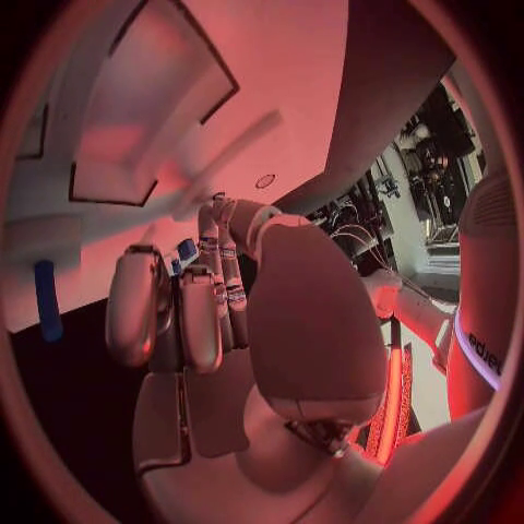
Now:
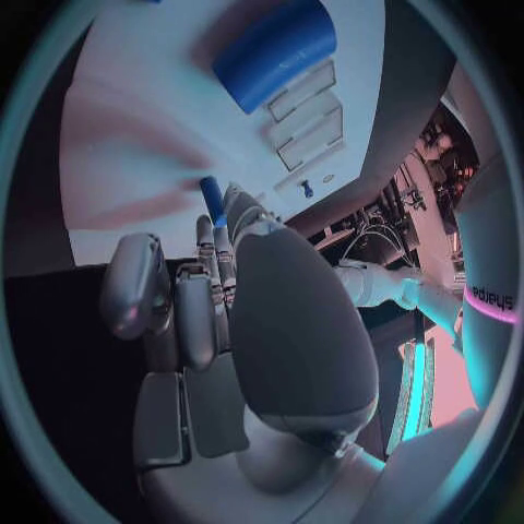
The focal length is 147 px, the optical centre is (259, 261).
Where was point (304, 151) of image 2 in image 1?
[150, 160]
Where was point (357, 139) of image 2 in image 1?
[311, 108]
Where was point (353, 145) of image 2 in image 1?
[304, 121]
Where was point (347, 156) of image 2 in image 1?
[297, 142]
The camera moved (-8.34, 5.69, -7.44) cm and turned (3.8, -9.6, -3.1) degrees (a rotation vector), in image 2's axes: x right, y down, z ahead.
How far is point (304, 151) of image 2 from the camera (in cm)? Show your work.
Match in image 1: (150, 160)
Lens distortion: too large to triangulate
Depth by eye ≈ 13.2 cm
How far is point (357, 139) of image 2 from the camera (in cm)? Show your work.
Match in image 1: (311, 108)
Lens distortion: too large to triangulate
Depth by eye ≈ 15.7 cm
